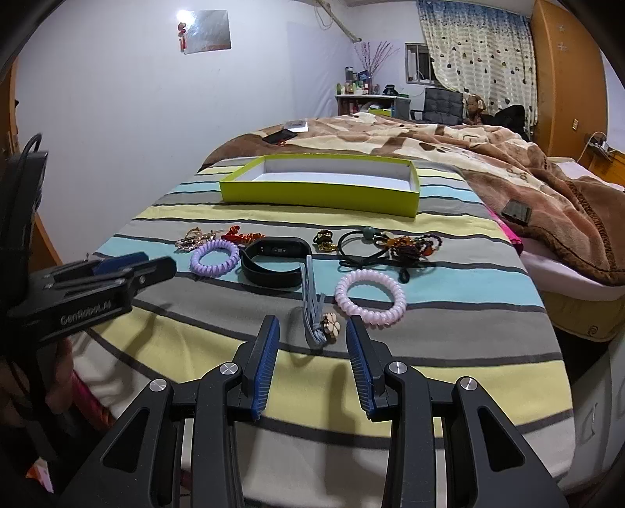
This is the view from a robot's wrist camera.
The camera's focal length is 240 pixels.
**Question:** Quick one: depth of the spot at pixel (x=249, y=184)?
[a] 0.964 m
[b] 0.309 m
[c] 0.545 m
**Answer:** b

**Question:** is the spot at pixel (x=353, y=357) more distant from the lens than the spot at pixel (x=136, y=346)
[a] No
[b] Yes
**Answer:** a

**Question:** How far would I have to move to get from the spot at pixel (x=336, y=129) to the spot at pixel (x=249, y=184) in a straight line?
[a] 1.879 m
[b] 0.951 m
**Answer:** b

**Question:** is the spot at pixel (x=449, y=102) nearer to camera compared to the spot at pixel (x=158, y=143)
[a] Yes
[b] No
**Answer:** b

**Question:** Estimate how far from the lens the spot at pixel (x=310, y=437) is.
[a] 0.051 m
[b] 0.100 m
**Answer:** b

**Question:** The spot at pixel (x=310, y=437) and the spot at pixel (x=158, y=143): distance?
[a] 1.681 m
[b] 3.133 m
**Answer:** a

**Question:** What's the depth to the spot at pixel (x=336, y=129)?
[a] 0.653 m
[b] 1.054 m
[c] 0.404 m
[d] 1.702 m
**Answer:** b

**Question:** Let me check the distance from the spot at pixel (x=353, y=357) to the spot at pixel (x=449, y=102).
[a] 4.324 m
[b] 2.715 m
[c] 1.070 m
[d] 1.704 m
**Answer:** b

